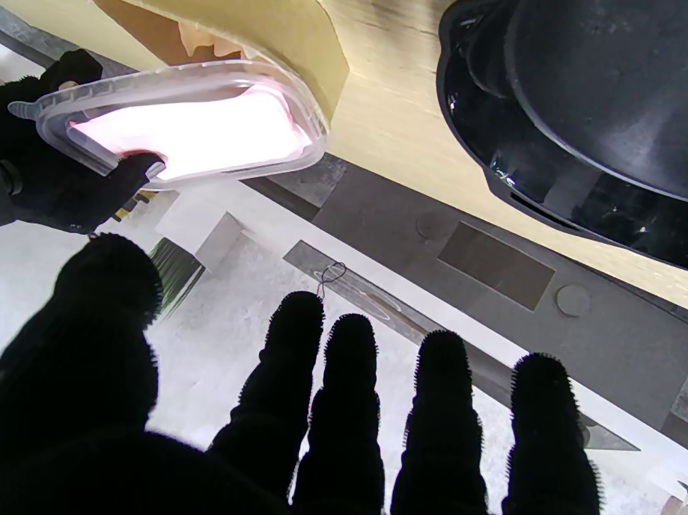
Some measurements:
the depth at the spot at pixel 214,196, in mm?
562 mm

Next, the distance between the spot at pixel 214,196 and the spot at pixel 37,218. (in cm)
31.4 cm

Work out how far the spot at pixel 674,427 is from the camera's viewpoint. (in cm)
44.9 cm

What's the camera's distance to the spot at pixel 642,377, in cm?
45.9 cm

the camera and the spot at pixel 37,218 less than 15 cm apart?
no

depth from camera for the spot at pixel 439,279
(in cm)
49.8 cm

